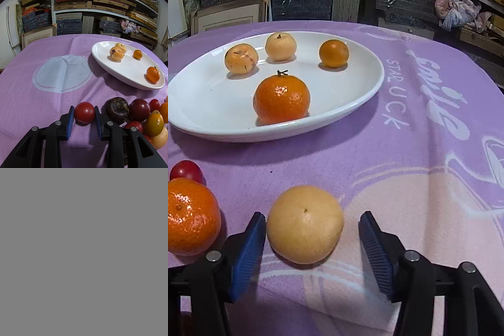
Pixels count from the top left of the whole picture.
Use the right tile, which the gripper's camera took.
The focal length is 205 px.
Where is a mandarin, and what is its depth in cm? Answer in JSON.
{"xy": [281, 98], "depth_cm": 14.7}
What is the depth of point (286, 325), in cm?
8.7
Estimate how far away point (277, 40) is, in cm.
24.0
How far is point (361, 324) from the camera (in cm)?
8.6
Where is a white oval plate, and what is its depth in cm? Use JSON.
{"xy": [205, 104], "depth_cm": 20.6}
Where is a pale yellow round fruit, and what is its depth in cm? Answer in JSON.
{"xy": [305, 223], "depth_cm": 9.8}
